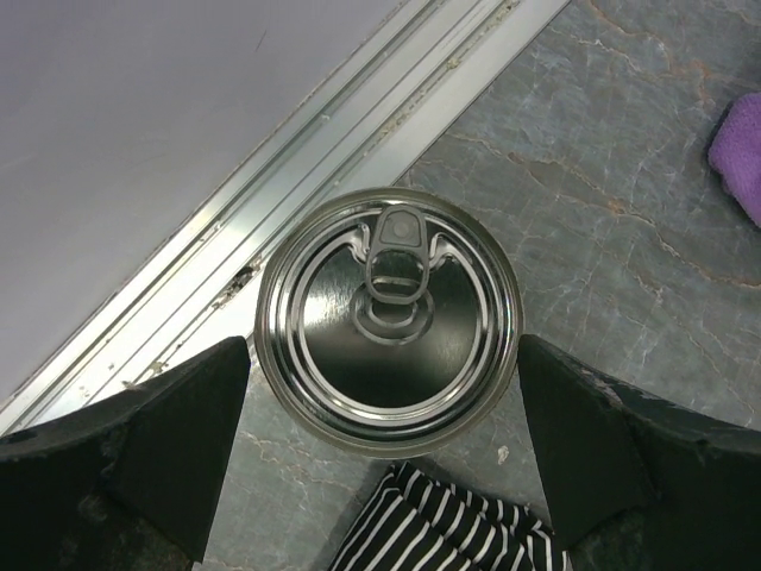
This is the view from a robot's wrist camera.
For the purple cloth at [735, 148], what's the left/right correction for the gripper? Right by 198 millimetres
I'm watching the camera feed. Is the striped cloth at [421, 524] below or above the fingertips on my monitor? Below
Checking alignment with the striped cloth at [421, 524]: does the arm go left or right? Right
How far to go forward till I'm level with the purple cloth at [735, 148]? Around 140 millimetres
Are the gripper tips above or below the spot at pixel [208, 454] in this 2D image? Above
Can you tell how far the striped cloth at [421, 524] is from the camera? Around 224 millimetres
